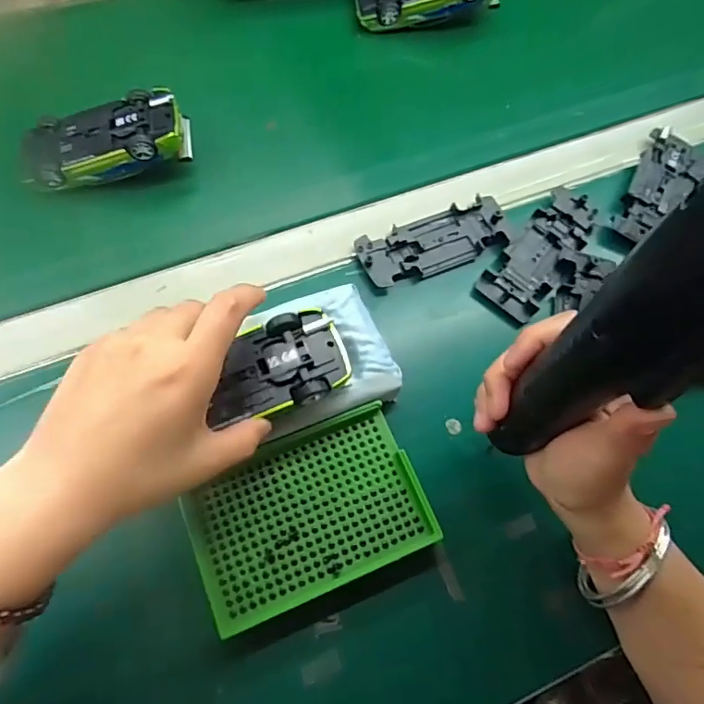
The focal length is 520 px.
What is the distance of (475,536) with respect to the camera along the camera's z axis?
34.2 centimetres

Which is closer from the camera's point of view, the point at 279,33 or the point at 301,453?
the point at 301,453

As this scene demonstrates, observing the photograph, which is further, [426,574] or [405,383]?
[405,383]

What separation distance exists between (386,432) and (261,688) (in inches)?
6.45

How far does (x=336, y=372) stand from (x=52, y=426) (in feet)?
0.491

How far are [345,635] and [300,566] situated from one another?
4.8 centimetres

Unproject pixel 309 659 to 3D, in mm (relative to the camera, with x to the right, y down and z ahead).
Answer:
(-25, 177, 303)

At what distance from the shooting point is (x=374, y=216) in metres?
0.411

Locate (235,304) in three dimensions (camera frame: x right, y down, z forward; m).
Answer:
(-0.056, -0.022, 0.246)

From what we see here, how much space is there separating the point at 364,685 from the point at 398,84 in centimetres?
48.7

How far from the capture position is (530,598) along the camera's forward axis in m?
0.332

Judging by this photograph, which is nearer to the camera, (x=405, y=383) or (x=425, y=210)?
(x=405, y=383)

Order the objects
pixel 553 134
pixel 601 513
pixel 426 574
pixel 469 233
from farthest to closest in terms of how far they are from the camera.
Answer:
pixel 553 134
pixel 469 233
pixel 426 574
pixel 601 513

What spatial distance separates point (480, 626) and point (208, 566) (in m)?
0.166

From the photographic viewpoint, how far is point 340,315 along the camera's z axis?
0.350 meters

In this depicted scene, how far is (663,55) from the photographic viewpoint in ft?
1.631

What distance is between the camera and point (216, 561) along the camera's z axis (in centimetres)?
30.2

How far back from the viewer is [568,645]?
0.322m

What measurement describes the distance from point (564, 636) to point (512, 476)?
9.5 centimetres

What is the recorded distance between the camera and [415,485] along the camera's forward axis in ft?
1.074

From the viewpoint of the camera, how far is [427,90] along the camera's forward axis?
1.645 ft

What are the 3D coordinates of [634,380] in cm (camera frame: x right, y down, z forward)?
(10.1, 1.0, 19.7)

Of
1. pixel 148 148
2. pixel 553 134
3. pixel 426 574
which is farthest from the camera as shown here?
pixel 553 134
